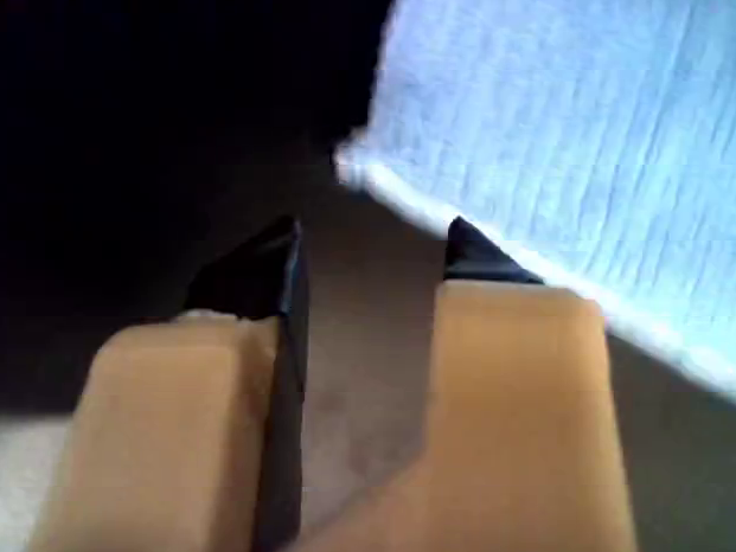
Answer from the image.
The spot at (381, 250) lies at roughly 22 centimeters from the camera.
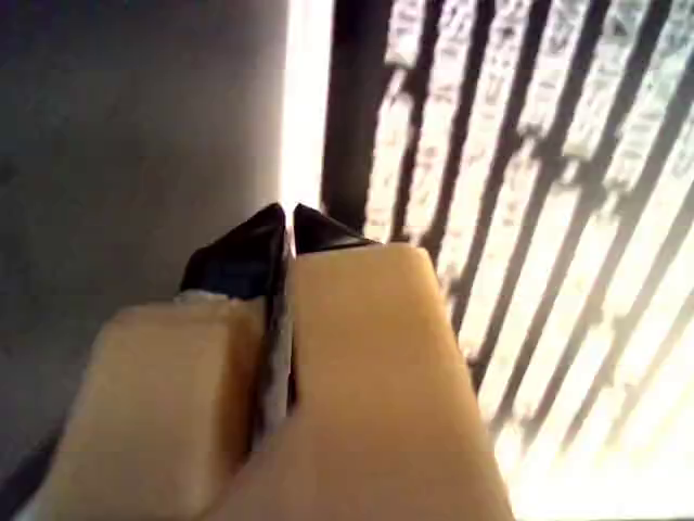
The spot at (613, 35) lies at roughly 44 centimeters from the camera.
